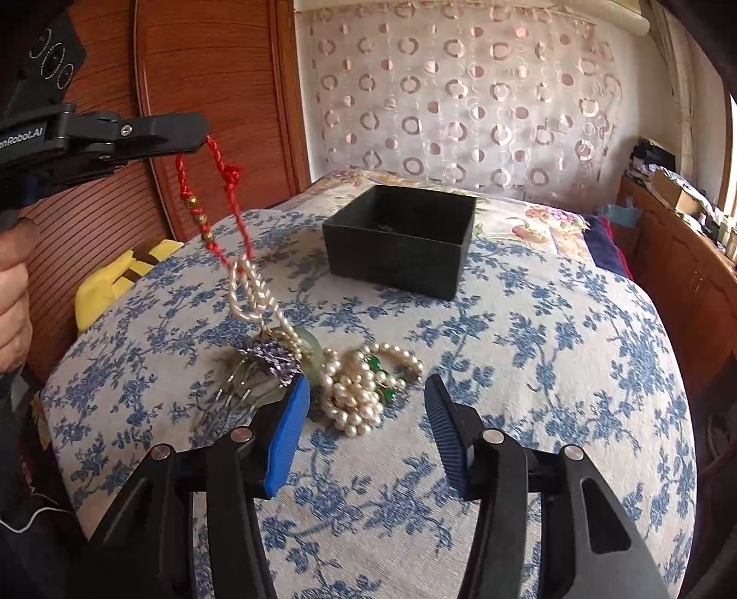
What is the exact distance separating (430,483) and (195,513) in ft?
0.474

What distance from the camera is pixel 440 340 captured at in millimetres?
212

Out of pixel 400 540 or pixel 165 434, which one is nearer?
pixel 400 540

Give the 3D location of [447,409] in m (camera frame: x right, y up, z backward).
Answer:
(0.028, -0.035, -0.093)

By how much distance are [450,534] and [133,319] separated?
373mm

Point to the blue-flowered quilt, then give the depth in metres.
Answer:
(553,369), 0.179 metres

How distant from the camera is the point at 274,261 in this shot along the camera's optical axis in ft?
1.038

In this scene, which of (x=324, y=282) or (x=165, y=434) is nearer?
(x=165, y=434)

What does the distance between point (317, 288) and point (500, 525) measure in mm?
249

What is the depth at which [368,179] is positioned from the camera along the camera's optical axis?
133.3 centimetres

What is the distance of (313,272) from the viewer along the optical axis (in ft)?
0.961

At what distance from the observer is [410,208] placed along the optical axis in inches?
12.78

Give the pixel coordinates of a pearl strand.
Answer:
[251, 295]

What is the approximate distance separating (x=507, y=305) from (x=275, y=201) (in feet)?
4.172

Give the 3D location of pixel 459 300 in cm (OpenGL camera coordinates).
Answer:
(8.3, 0.9, -24.6)

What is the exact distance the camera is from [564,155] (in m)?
1.358

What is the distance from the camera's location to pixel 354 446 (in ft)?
0.508

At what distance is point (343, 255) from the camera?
26.3 centimetres

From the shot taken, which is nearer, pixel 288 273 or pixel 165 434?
pixel 165 434
